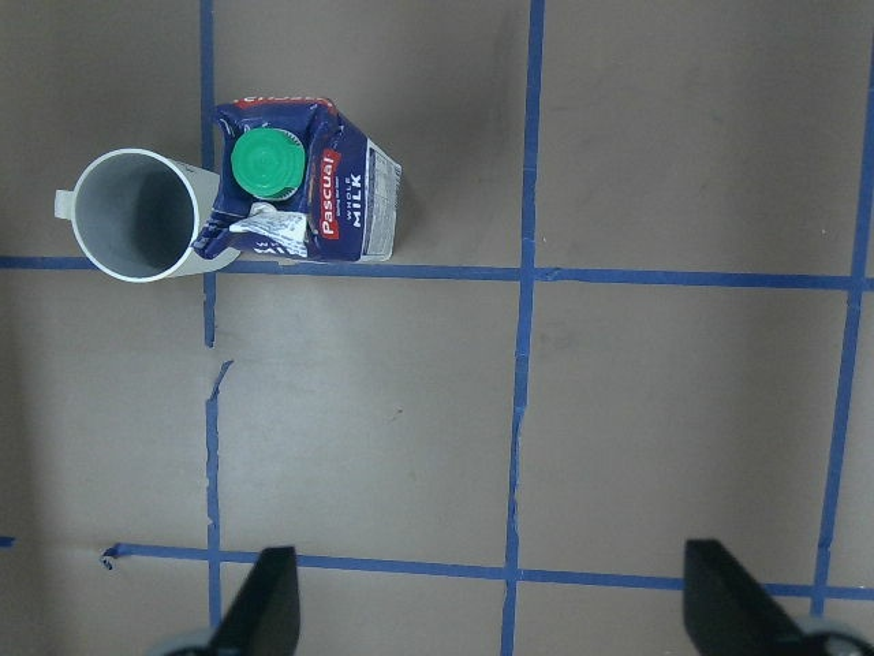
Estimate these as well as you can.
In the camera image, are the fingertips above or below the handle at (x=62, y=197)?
below

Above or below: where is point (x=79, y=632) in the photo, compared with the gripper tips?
below

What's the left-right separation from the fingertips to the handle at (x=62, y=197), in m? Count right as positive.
-0.256

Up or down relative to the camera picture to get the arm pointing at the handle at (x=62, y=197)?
up

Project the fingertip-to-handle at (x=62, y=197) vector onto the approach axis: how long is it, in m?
0.260

